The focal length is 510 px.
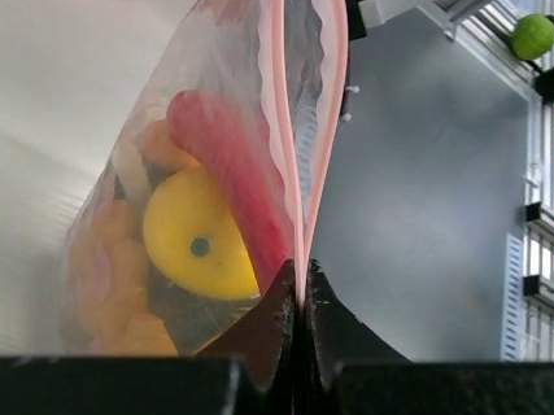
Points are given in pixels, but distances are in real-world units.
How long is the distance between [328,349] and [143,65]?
1.515 feet

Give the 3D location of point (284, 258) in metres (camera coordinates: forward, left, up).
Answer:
(0.143, -0.002, -0.014)

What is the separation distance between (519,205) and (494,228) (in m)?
0.09

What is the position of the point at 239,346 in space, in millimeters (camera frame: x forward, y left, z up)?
(86, 6, -23)

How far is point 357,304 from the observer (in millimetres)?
544

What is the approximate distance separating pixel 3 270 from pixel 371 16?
0.37m

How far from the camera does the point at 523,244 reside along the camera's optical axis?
2.422 feet

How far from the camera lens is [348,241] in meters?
0.56

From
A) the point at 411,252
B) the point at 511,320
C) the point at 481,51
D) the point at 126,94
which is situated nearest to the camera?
the point at 126,94

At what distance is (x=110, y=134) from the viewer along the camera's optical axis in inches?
17.99

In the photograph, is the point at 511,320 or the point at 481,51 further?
the point at 481,51

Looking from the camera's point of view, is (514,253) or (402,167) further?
(514,253)

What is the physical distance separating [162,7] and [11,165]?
0.23m

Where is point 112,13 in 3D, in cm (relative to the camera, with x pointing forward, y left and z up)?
(49.3, 15.8, 18.6)

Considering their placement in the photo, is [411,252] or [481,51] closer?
[411,252]

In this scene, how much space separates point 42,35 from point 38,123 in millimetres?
85

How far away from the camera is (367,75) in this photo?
25.89 inches

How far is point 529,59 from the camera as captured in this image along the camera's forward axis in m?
0.89

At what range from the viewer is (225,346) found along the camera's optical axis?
8.6 cm

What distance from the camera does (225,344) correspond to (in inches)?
3.45

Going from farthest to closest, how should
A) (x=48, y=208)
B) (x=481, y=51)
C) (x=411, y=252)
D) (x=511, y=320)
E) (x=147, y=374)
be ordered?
(x=481, y=51) > (x=511, y=320) > (x=411, y=252) > (x=48, y=208) > (x=147, y=374)

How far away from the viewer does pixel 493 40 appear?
33.91 inches

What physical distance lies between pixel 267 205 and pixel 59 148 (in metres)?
0.34
